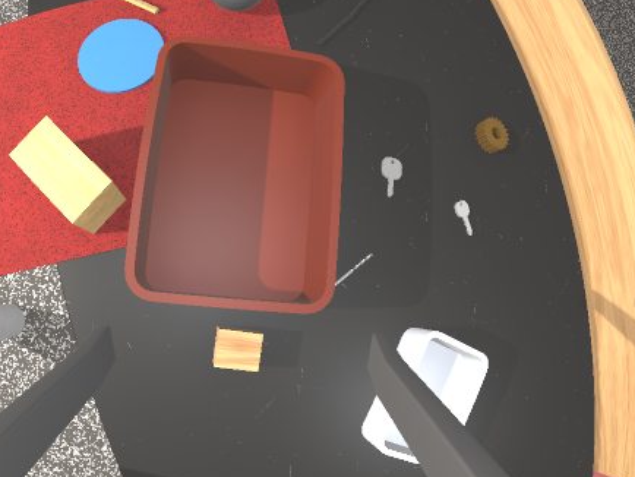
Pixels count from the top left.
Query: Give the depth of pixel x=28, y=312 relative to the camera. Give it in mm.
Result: 871
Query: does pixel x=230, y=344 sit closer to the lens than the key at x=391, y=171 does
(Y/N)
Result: Y
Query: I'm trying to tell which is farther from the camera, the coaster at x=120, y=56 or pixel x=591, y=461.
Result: pixel x=591, y=461
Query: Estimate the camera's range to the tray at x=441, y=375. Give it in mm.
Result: 436
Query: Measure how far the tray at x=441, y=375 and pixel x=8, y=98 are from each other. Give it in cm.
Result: 57.1
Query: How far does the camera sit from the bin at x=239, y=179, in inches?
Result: 15.4
